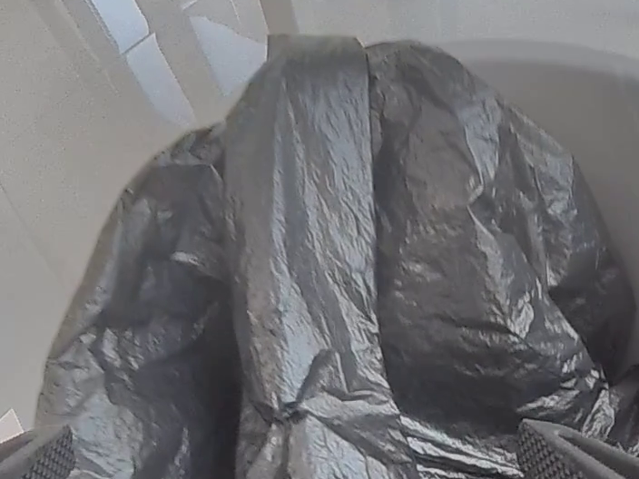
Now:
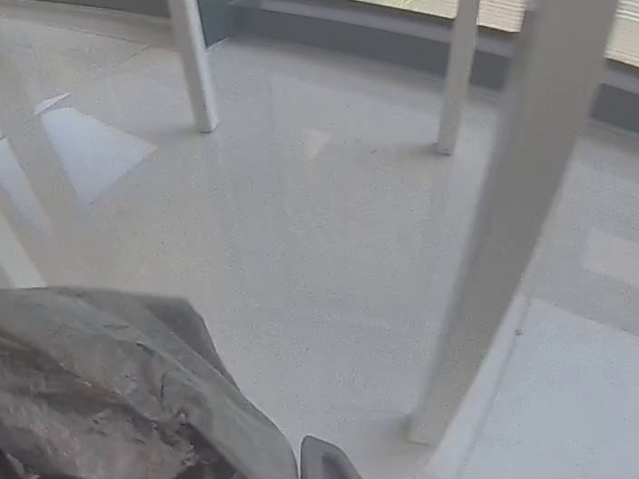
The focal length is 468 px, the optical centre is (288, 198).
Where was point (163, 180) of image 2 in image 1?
[394, 30]
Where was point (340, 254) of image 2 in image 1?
hidden
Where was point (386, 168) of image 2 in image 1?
[619, 30]
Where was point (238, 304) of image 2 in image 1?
hidden
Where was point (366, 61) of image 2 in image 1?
out of view
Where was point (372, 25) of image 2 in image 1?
out of view
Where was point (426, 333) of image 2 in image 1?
out of view
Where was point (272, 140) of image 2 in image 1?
out of view
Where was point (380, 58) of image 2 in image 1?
out of view
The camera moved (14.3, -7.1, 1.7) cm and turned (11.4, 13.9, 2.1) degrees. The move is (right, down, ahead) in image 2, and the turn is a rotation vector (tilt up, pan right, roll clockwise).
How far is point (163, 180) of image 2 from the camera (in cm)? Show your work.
In image 1: (394, 30)
Lens distortion: too large to triangulate
Estimated depth ≈ 58.8 cm
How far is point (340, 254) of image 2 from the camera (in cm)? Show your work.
In image 1: hidden, so can't triangulate
Estimated depth ≈ 47.3 cm
